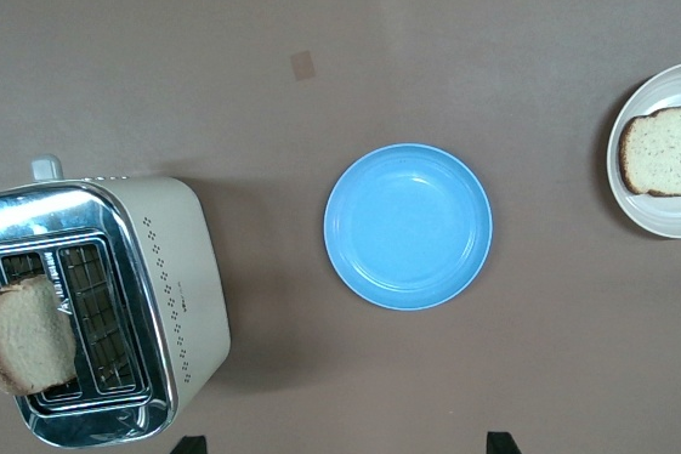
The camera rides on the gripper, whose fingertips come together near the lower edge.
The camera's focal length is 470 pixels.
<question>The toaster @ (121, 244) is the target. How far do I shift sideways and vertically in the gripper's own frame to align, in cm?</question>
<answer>left by 21.5 centimetres, up by 5.8 centimetres</answer>
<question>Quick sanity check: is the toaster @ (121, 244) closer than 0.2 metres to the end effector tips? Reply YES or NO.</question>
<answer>NO</answer>
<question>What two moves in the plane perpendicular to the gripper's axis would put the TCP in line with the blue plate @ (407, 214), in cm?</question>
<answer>right by 4.2 centimetres, up by 8.8 centimetres</answer>
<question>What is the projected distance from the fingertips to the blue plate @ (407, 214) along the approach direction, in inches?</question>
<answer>16.4 inches</answer>
